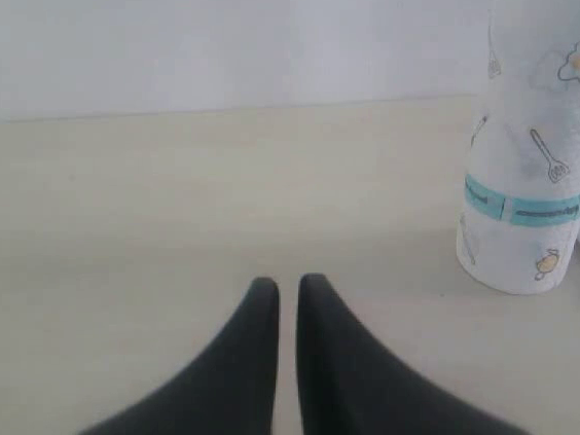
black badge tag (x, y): Black badge tag not visible
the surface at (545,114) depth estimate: 300 millimeters
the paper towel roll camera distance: 307 millimeters
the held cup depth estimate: No held cup visible
